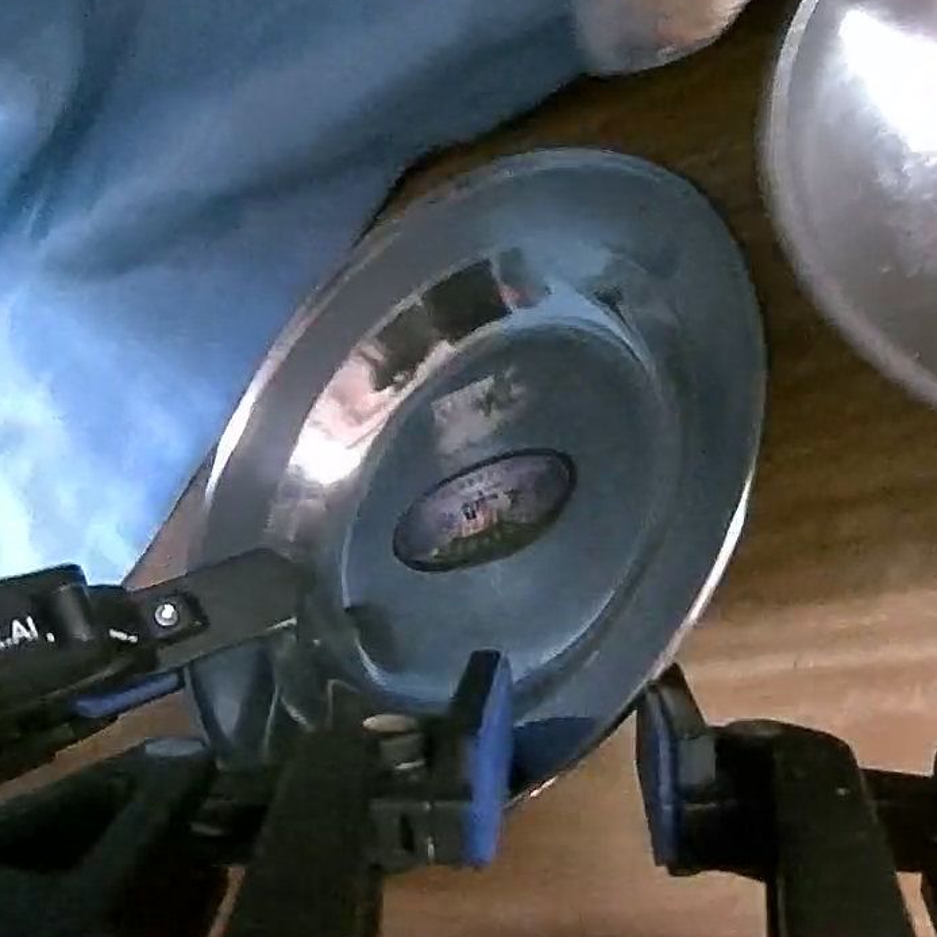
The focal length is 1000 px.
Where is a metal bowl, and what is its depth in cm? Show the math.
Location: (500, 440)
Edges: (346, 684), (688, 184)
Size in pixels = √((688 − 346)² + (684 − 184)²) = 606 px
Actual size ≈ 11.9 cm
Depth = focal length × actual size / size in pixels = 1000 × 11.9 / 606 = 19.6 cm
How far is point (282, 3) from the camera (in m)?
0.226
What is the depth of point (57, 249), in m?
0.281
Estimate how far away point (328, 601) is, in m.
0.208
